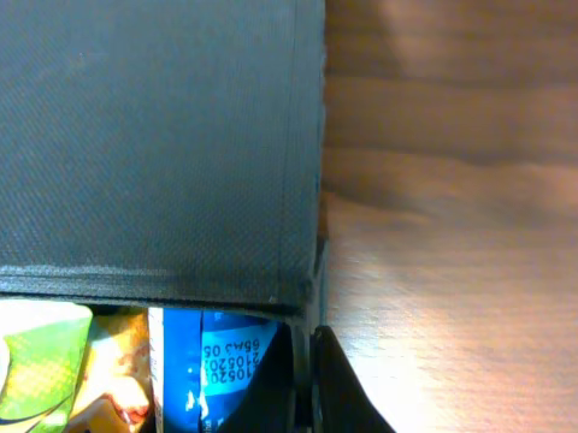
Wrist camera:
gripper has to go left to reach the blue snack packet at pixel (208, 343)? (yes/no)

yes

